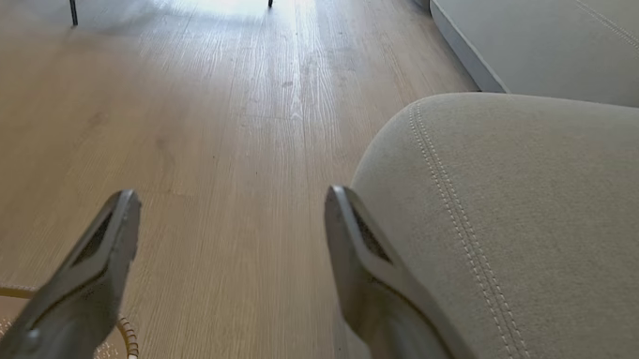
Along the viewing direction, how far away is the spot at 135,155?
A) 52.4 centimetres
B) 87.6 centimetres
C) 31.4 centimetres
B
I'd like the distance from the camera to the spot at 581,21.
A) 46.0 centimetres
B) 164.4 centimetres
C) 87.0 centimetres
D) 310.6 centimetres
C
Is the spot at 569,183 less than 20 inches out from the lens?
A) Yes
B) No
A
